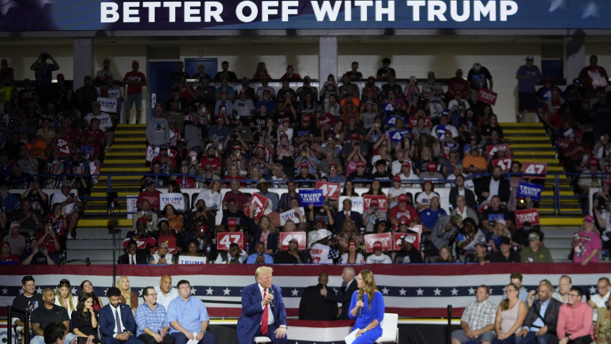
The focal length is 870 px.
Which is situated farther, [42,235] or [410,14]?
[410,14]

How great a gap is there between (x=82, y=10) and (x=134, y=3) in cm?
136

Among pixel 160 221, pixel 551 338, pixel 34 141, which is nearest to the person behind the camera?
pixel 551 338

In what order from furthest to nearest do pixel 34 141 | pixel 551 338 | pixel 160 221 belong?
pixel 34 141 → pixel 160 221 → pixel 551 338

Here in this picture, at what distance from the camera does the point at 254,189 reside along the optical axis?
1859 cm

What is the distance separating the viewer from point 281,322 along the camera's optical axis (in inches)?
480

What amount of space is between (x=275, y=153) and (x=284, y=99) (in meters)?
2.26

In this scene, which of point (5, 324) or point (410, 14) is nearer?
point (5, 324)

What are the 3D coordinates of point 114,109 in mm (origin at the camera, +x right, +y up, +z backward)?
(-4892, 1589, -22161)

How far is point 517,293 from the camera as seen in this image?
43.2ft

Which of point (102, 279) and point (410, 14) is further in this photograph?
point (410, 14)

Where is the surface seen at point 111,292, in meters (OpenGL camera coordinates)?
(-2.91, -1.81, -12.97)

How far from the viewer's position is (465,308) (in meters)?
13.7

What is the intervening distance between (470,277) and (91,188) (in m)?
9.73

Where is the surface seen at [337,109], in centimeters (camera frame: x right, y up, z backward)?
(77, 154, -2126)

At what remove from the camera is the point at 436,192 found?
60.9ft

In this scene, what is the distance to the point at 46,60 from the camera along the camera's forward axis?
23.5 metres

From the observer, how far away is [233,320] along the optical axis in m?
14.8

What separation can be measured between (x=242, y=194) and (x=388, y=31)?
20.7 feet

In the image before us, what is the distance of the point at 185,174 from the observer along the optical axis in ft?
61.6

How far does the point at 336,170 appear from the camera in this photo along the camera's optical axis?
18814 millimetres

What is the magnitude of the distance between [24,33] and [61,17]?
1.12m

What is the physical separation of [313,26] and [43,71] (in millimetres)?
7486
